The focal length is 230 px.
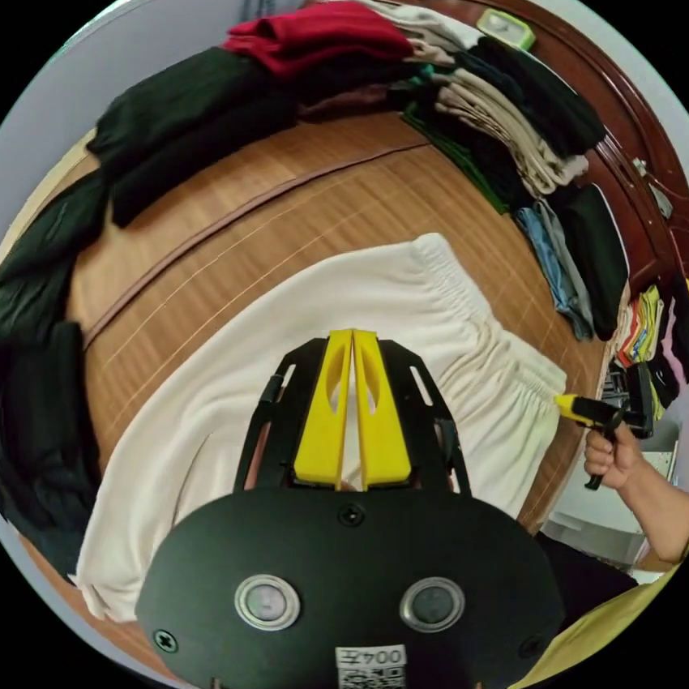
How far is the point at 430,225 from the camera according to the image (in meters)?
0.303

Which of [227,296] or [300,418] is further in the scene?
[227,296]

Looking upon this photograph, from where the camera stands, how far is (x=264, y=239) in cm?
24.8

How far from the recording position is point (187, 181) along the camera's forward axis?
0.774 ft

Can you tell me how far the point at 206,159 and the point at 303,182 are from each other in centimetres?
16.5

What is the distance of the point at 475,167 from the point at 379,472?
54.3 cm

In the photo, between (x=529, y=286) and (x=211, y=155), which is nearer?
(x=211, y=155)

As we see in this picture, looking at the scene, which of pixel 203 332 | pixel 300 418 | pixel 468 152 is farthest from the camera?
pixel 468 152

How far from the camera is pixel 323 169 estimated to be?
0.907 feet

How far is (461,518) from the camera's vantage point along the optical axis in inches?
1.72

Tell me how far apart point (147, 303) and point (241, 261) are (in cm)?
12.8

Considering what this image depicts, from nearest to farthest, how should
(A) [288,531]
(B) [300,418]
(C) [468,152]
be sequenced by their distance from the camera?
(A) [288,531] → (B) [300,418] → (C) [468,152]

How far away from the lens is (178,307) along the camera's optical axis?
0.726ft

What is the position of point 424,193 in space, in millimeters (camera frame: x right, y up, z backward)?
(131, 249, -312)

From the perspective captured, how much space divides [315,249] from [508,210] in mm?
414

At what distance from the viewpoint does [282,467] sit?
0.204ft

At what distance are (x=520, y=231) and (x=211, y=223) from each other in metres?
0.558

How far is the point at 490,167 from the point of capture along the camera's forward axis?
1.016 ft

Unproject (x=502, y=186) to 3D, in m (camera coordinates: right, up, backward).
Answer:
(0.313, 0.310, -0.316)

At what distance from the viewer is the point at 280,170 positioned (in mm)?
263

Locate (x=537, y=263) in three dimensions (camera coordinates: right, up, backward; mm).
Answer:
(395, 165, -346)

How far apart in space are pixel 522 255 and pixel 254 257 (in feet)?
1.541
